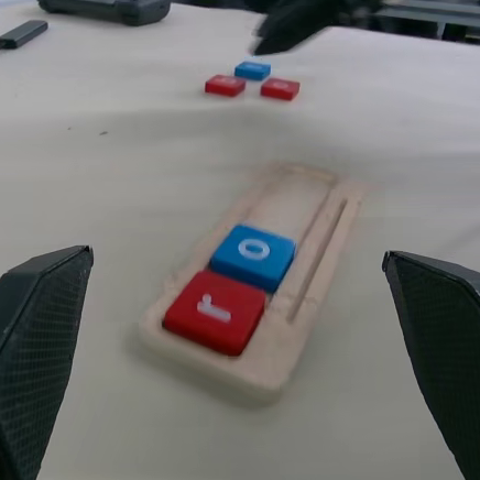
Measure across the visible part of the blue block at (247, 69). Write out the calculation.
True size ~ 3.5 cm
Opposite edges: (235, 68), (270, 73)
Apparent size = sqrt((270 - 235)**2 + (73 - 68)**2) = 35 px
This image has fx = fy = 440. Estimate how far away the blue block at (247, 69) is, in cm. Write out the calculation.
Distance from the camera = focal length * true size / apparent size = 440 * 3.5 / 35 = 44.0 cm
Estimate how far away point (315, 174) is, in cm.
28.8
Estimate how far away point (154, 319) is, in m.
0.175
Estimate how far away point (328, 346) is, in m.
0.180
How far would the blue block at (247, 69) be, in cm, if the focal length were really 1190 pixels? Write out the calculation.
Distance from the camera = focal length * true size / apparent size = 1190 * 3.5 / 35 = 119.0 cm
